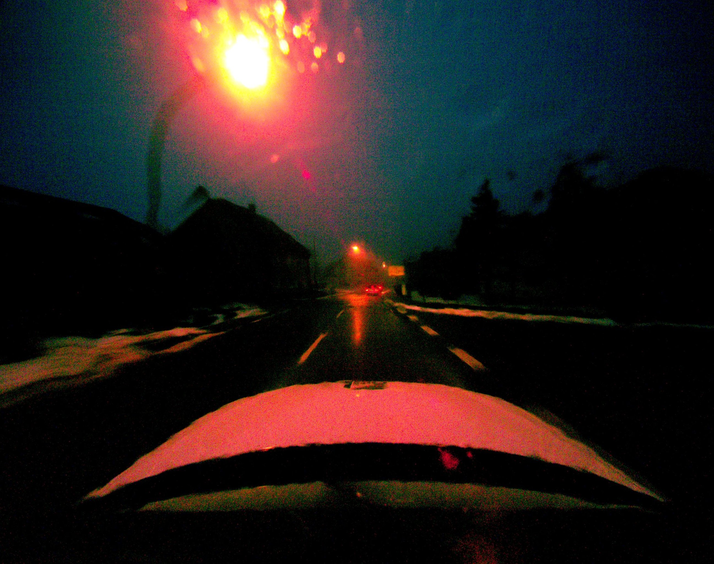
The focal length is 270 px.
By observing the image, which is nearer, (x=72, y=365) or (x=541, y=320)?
(x=72, y=365)

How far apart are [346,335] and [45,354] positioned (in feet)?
21.1

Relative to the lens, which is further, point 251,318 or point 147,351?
point 251,318

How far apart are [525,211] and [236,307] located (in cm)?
2077

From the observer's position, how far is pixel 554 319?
1050 centimetres

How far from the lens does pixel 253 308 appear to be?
47.8 ft

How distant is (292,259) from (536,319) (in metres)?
28.0

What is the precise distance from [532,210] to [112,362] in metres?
23.8

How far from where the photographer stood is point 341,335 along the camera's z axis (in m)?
7.71

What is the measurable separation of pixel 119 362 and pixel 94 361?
1.13 feet

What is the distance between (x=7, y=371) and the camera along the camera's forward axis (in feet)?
14.9

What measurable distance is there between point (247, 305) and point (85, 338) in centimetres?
811

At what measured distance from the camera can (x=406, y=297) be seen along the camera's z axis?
2408 cm

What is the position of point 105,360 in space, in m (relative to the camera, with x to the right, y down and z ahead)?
(-4.58, 1.40, 4.77)

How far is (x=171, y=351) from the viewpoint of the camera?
20.1 feet

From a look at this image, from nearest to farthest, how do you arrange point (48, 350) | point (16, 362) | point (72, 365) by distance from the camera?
point (72, 365), point (16, 362), point (48, 350)

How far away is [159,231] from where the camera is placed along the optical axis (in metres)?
7.96

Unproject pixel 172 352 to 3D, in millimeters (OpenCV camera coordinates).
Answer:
(-4259, 1611, 6014)

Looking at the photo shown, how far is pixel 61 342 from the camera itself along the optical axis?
666cm

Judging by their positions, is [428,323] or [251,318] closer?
[428,323]

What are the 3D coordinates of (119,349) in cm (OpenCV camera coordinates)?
(-459, 129, 506)

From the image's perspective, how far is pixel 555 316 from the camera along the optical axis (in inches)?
424

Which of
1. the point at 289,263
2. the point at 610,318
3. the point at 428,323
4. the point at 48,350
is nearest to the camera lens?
the point at 48,350
